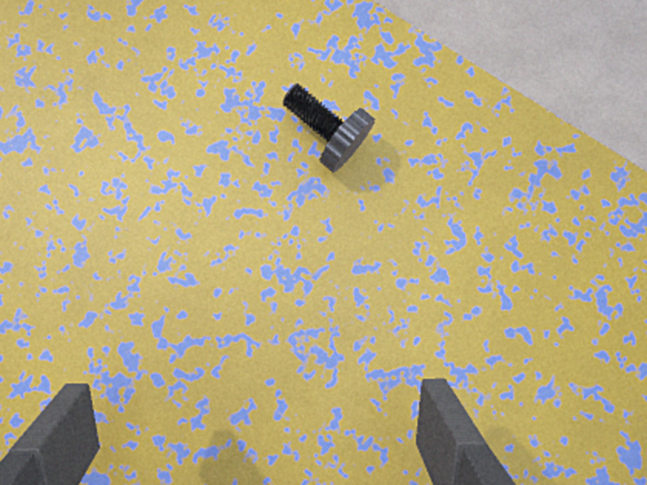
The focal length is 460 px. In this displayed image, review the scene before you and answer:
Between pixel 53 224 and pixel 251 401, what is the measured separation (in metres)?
0.123

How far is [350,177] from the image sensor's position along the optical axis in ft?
0.726

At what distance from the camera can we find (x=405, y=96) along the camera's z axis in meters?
0.231

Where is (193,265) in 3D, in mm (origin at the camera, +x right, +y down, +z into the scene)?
(-60, 11, 207)

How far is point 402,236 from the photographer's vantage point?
21.8 centimetres

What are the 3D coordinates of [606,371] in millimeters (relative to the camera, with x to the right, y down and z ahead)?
(127, 59, 214)

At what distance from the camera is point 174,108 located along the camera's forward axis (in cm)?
22.1

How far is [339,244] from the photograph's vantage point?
21.5cm

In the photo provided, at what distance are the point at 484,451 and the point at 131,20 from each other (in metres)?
0.237

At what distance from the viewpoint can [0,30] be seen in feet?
0.724

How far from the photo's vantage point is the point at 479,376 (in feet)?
0.686

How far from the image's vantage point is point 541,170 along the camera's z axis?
0.755 ft

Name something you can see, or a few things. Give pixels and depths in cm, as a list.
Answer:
- bolt (330,127): 20.5 cm
